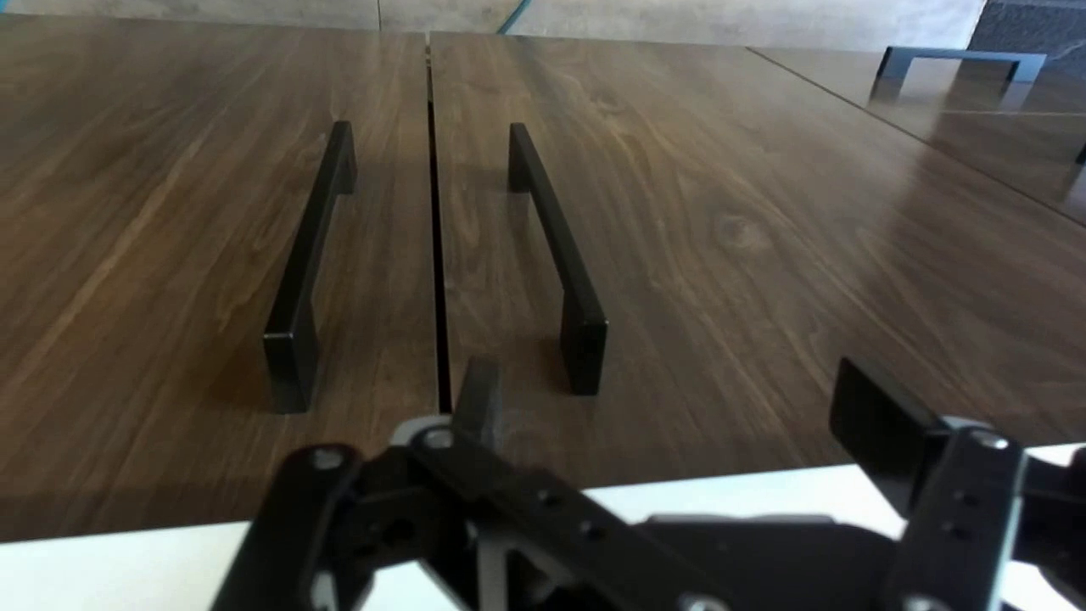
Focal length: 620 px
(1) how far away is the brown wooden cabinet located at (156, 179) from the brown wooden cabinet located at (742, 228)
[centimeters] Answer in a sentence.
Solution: The actual distance between the brown wooden cabinet located at (742, 228) and the brown wooden cabinet located at (156, 179) is close to 35.0 centimeters.
